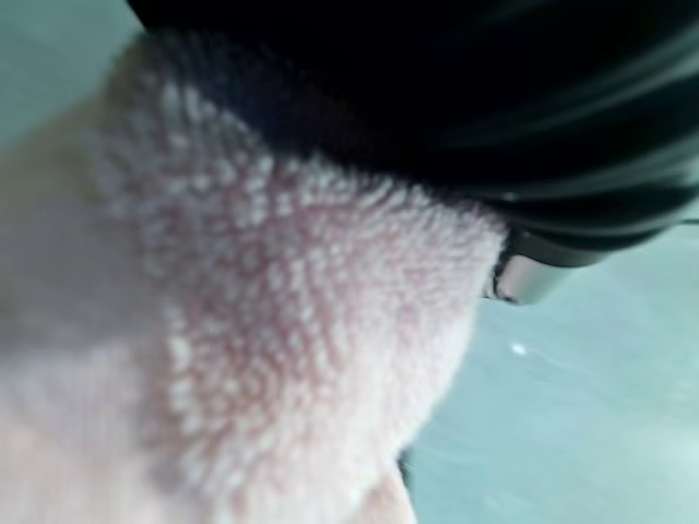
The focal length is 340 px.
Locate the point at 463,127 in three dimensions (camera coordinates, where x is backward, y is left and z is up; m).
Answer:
(-0.067, -0.021, 0.031)

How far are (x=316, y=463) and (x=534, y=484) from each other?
14.05 inches

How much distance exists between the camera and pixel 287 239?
8.0 cm

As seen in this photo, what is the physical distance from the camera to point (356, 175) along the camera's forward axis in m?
0.084

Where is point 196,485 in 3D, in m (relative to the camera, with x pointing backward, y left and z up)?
(-0.076, 0.036, -0.045)

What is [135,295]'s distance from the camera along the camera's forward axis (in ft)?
0.243

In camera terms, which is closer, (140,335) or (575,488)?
(140,335)

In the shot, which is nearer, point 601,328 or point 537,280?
point 537,280

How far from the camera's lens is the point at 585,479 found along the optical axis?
13.46 inches

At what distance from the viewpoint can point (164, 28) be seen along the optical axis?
63 mm

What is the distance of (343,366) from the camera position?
92 mm

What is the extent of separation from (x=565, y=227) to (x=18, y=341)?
0.111 m

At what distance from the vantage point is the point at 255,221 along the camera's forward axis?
0.255ft

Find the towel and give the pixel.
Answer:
[274,361]

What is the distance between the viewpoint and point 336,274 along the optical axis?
0.093 meters

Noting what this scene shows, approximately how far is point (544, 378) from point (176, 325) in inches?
12.72

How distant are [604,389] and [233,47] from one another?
1.234 ft

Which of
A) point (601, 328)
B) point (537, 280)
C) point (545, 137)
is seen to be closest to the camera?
point (545, 137)
